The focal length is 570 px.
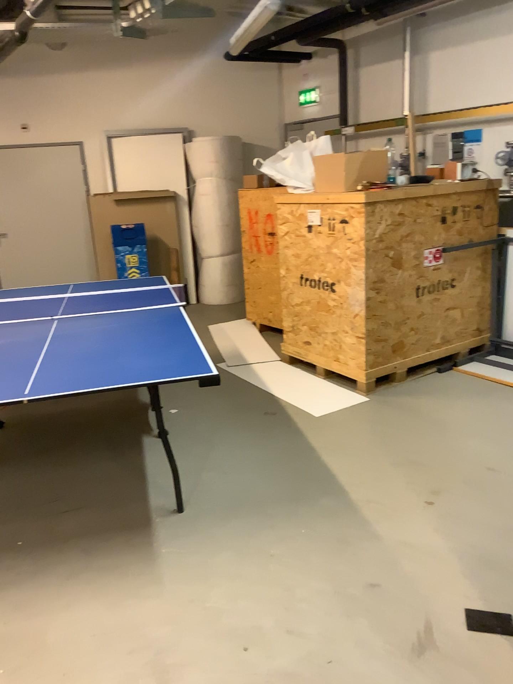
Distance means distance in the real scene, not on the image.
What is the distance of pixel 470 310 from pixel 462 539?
2534 mm

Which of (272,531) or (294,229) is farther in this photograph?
(294,229)

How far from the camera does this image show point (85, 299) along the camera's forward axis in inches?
146

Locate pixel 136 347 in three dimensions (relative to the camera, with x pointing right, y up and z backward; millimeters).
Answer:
(-581, -63, -2766)

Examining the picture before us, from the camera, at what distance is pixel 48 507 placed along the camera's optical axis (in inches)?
111

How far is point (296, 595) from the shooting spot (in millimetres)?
2119

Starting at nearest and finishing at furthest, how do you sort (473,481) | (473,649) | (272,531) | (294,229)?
(473,649)
(272,531)
(473,481)
(294,229)

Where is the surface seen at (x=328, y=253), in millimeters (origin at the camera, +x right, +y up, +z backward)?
(519, 571, -4020)

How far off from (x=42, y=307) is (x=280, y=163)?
205cm

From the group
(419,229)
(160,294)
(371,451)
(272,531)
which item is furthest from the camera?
(419,229)

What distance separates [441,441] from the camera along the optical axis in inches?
128

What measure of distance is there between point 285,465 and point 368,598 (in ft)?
3.52

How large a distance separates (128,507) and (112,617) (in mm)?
727

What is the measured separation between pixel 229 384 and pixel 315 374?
26.6 inches

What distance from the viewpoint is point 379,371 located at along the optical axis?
4059 millimetres

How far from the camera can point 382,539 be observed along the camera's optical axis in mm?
2406

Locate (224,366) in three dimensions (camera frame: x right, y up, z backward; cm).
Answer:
(-26, -26, -471)

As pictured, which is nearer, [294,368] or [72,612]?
[72,612]

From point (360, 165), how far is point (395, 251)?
0.63 m

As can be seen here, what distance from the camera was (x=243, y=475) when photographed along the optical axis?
118 inches

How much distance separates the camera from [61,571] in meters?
2.32

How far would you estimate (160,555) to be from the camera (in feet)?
7.84

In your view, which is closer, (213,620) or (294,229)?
(213,620)
